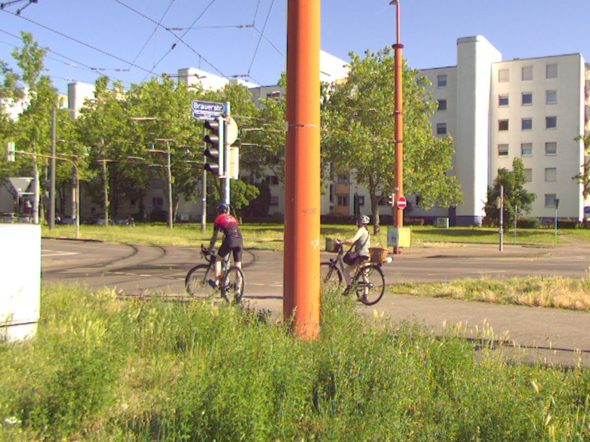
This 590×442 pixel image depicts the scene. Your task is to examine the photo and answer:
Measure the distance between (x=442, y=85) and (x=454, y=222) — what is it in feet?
62.8

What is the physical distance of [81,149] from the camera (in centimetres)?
8136

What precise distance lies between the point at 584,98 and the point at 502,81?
34.9 feet

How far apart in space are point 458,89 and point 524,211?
49.6 ft

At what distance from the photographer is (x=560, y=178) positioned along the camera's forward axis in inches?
2684

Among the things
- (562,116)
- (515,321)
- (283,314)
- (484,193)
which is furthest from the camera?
(562,116)

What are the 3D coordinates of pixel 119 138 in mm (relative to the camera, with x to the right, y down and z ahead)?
(-16247, -7401, 60549)

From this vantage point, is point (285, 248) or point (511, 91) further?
point (511, 91)

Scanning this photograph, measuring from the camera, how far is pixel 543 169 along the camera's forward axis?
69.2m

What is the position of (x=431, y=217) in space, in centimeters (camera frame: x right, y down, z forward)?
(1443, -31, 6663)

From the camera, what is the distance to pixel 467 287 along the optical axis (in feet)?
42.7

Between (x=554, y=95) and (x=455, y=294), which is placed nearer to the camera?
(x=455, y=294)

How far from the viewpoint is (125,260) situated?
79.1ft

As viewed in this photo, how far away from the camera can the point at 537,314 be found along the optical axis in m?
9.86

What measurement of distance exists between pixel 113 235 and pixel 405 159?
77.6 ft

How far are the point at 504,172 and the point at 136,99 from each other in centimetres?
3668

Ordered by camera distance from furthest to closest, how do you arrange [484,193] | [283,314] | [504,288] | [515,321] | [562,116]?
[562,116] > [484,193] > [504,288] > [515,321] > [283,314]

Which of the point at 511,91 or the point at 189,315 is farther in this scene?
the point at 511,91

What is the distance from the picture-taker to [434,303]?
1129cm

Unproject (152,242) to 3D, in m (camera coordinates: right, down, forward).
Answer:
(-7.97, 1.13, 36.67)

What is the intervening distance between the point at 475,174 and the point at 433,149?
646 inches

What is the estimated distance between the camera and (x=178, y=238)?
38.4 m

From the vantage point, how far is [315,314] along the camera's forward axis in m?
7.61
